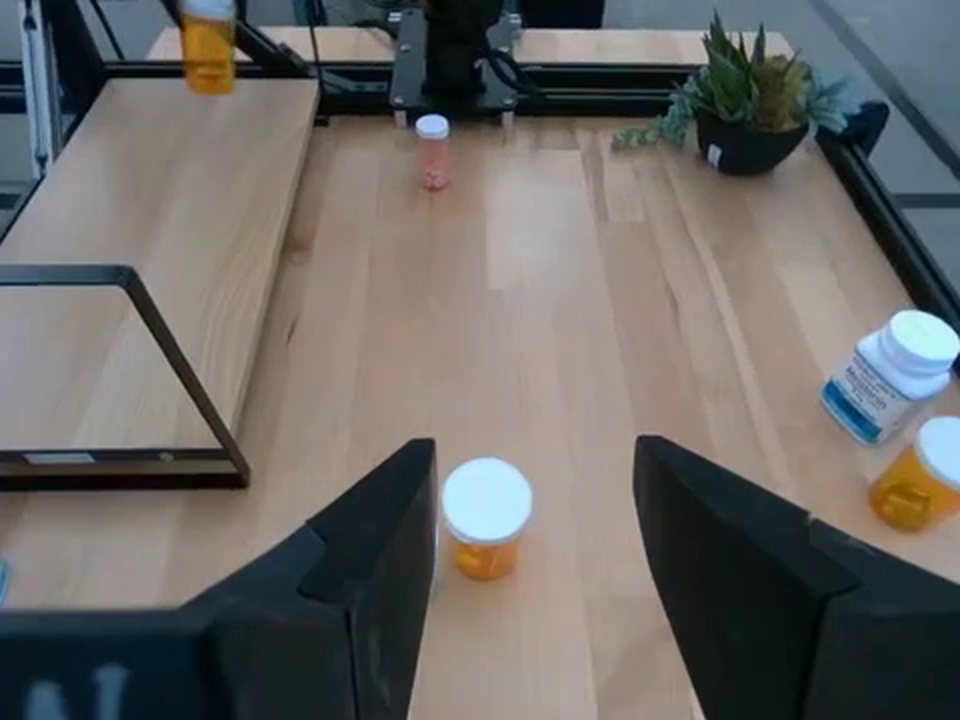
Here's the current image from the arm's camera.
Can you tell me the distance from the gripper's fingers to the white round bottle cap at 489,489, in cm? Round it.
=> 22 centimeters.
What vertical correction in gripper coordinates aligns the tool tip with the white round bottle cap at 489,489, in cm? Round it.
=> Down: 12 centimeters.
